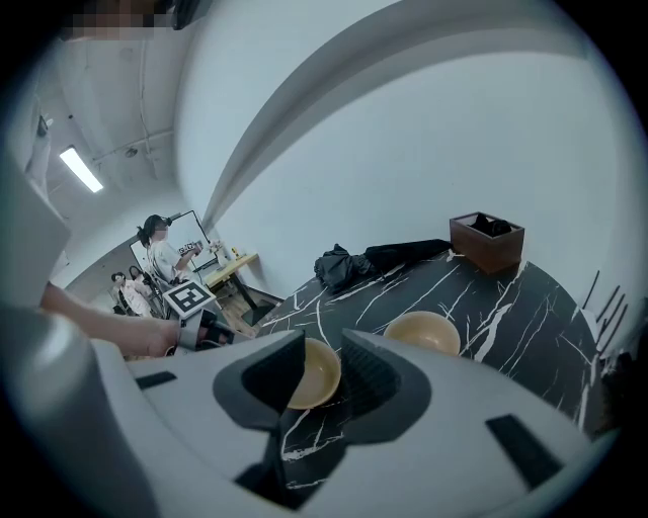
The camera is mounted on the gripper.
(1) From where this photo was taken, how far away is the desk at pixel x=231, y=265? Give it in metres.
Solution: 1.591 m
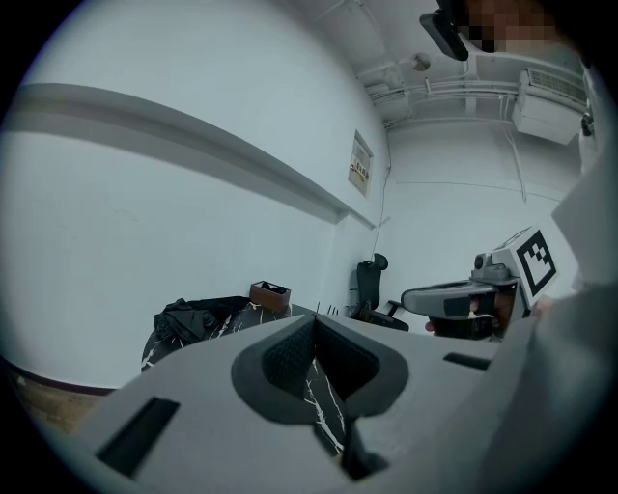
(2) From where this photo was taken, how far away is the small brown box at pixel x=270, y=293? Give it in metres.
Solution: 0.733 m
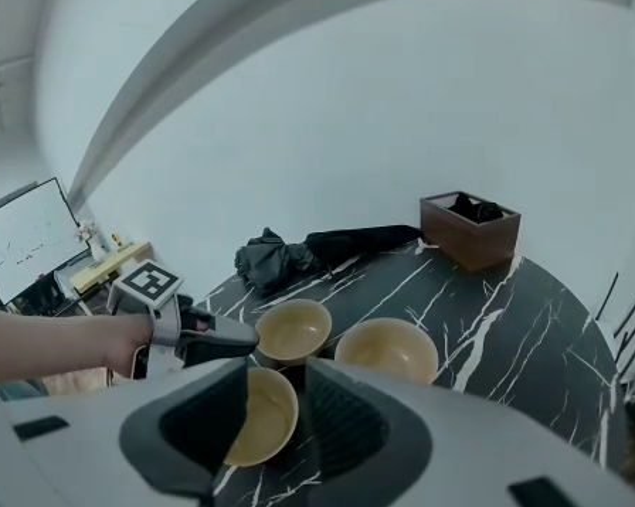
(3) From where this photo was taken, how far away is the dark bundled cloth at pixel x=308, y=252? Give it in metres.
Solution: 0.506 m
